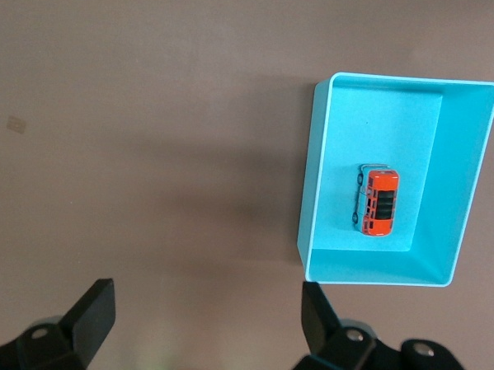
jaw tips to the blue box seen at (312,180) forward along the tool axis: 32.3 centimetres
jaw tips to the bus seen at (378,201) forward along the tool axis: 35.1 centimetres
left-right and up-down from the tool axis to the blue box seen at (312,180): 13.6 centimetres right, then 1.1 centimetres up
the bus seen at (378,201) left/right of gripper: Right
